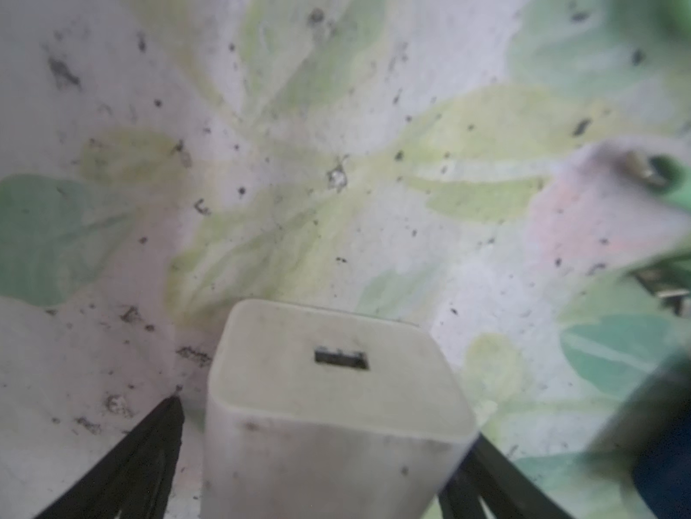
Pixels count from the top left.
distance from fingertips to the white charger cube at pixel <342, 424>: 4.8 centimeters
